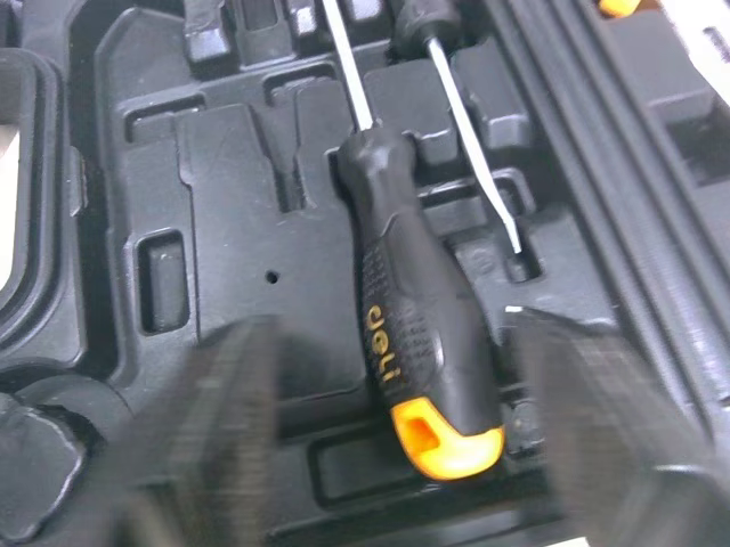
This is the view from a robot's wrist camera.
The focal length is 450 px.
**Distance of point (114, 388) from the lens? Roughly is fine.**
5 in

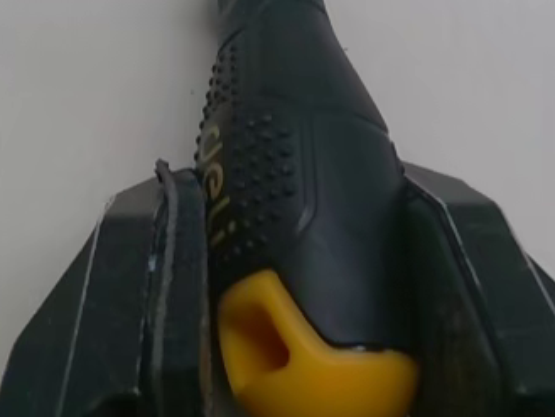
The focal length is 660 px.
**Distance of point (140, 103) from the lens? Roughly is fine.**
4 in

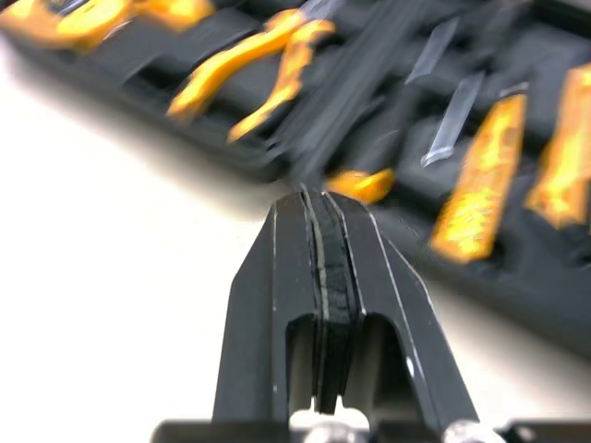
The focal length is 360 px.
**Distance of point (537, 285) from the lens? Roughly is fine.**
6 in

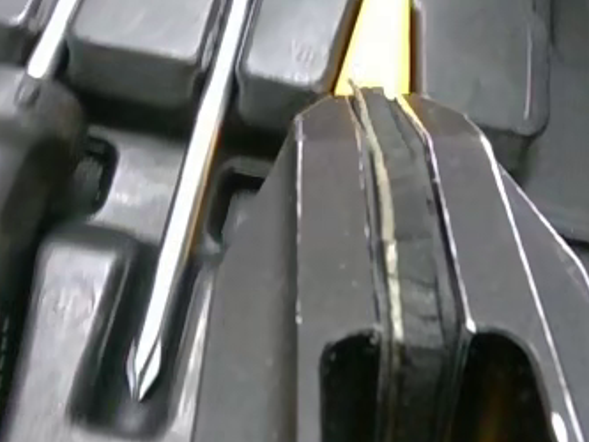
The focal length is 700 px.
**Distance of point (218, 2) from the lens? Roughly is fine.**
4 in

